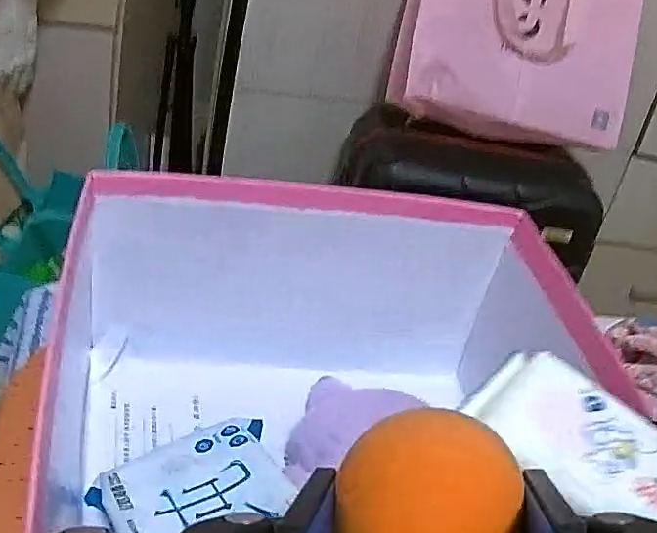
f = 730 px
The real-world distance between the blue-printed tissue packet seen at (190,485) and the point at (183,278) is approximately 0.107 metres.
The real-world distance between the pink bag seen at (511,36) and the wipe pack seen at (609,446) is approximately 0.852 metres.
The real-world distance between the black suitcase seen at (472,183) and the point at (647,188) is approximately 0.478 metres.
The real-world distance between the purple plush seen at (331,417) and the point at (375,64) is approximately 0.821 metres.
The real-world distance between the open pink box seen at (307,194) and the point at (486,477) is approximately 0.211 metres.
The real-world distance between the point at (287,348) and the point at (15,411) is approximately 0.140 metres.
